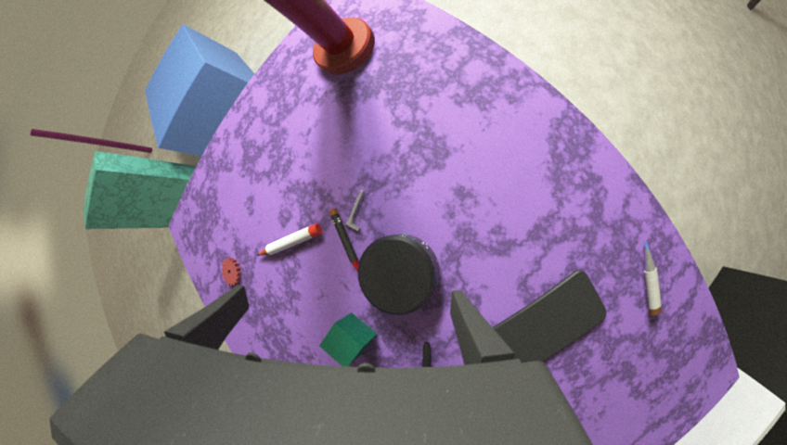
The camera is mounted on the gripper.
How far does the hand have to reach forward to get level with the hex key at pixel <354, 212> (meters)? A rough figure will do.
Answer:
0.21m.
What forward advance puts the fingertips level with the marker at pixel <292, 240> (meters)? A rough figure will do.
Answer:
0.22m.
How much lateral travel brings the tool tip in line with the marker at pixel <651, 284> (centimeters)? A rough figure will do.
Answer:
Right: 30cm.
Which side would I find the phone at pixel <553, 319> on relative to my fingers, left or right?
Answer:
Right.
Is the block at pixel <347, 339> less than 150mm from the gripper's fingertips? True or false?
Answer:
False.
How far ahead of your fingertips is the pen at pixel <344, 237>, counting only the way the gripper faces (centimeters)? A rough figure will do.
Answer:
20cm.
